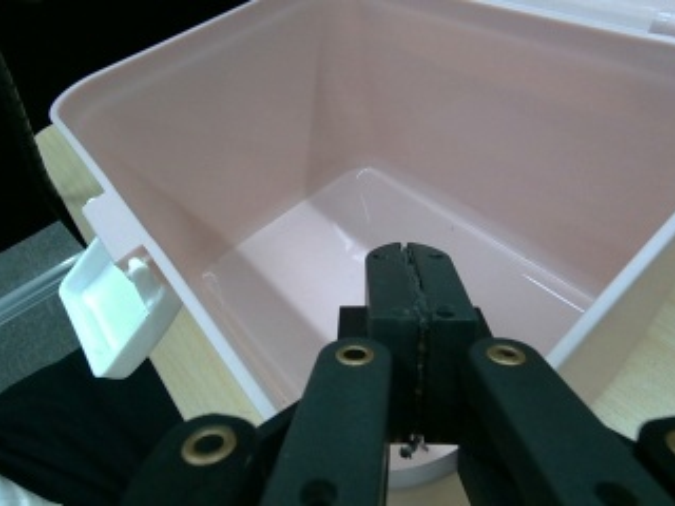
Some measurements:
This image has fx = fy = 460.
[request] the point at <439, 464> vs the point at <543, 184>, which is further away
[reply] The point at <543, 184>.
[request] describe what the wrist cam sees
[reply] A black gripper with closed jaws is over an open, pale pink plastic bin with nothing visible inside. A white latch hangs off the bin's left side. The bin is on a light wood-look surface, with dark fabric at the lower left.
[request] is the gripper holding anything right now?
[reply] No, the jaws are closed with nothing between them.
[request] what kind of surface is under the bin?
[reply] light wood-look tabletop
